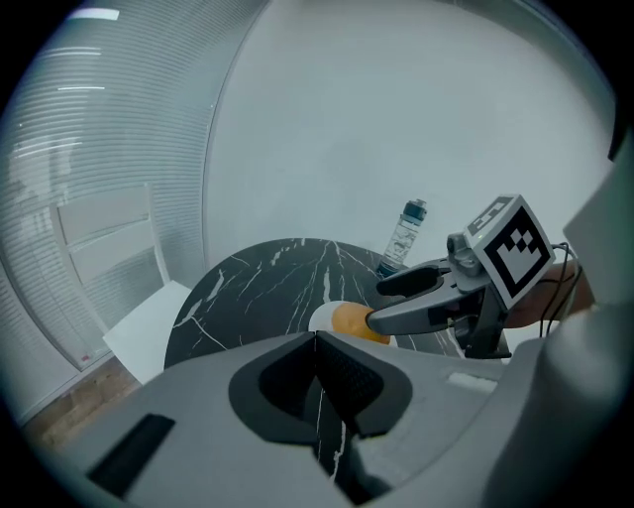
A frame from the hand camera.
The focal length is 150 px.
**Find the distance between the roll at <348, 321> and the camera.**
189 mm

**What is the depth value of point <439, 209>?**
550 mm

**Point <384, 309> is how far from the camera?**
134 mm

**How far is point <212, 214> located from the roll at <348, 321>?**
1032 mm

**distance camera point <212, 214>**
844 mm

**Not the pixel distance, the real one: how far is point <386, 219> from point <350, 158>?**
321 mm

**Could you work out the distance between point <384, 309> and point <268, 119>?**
937 mm

